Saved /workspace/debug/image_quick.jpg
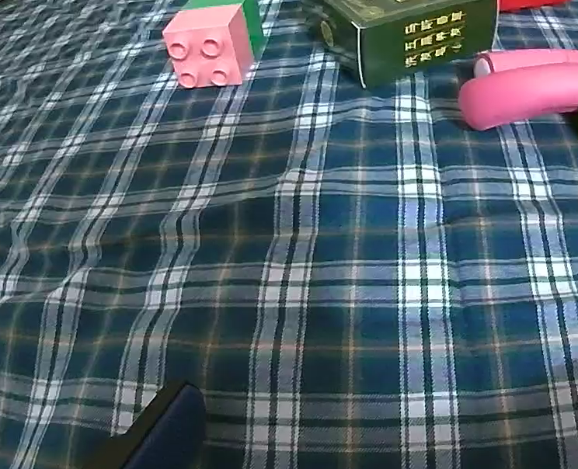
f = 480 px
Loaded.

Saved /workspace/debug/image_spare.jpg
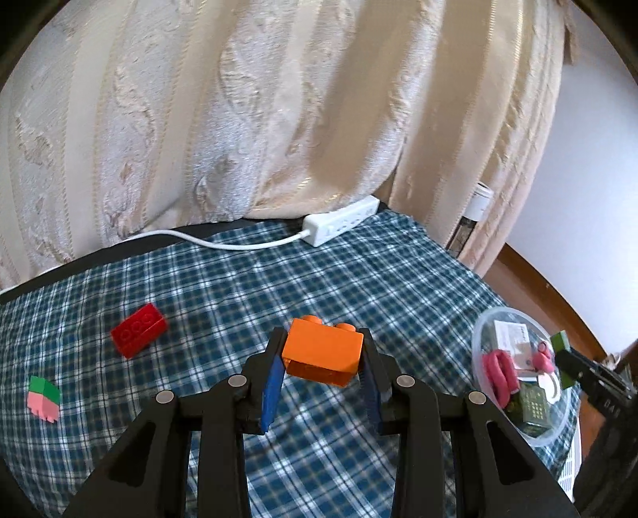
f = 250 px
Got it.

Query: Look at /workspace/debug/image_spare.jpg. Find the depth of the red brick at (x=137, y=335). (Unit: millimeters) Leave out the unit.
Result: 192
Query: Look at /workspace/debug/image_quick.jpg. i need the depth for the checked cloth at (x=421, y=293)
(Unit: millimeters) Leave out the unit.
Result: 123
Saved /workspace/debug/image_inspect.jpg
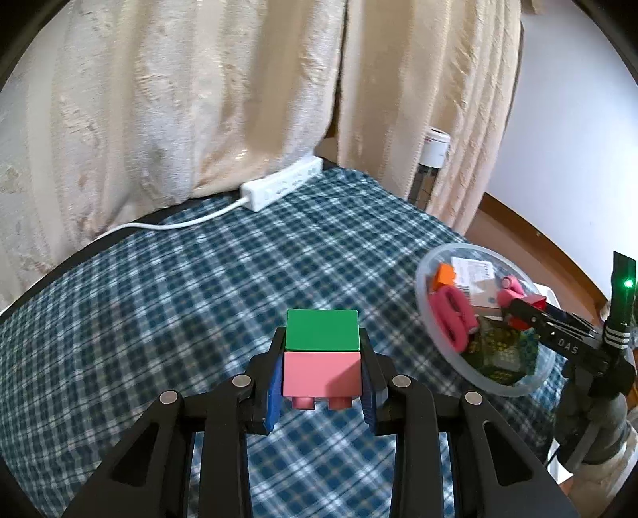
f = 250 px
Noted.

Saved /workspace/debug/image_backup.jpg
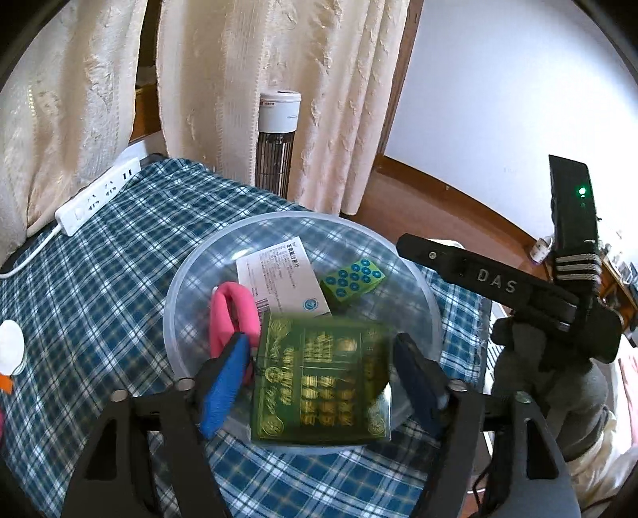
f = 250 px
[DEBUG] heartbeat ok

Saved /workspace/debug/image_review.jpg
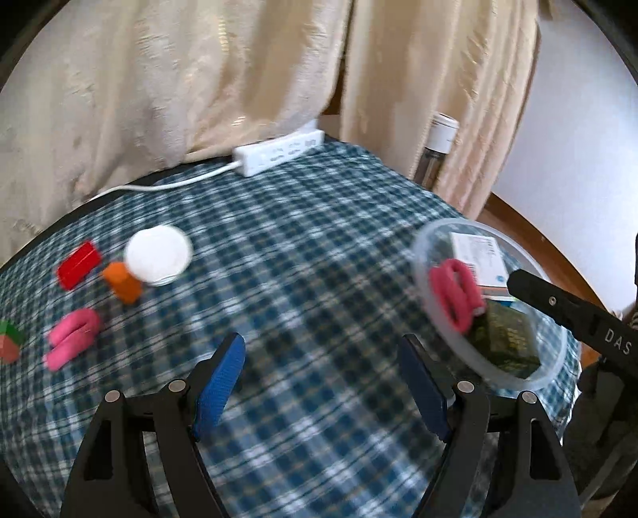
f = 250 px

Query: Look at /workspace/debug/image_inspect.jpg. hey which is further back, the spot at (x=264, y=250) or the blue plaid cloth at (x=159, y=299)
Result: spot at (x=264, y=250)
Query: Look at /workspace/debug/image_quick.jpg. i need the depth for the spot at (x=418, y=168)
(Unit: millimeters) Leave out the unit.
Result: 151
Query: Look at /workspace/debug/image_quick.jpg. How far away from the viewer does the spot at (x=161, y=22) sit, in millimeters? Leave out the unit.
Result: 261
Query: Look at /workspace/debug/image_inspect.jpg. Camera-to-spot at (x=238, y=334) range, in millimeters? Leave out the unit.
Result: 230
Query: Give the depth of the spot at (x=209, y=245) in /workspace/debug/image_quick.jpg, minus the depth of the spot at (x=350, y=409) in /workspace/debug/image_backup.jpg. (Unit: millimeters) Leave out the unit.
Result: 63
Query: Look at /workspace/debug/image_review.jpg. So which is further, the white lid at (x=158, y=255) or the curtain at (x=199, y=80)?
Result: curtain
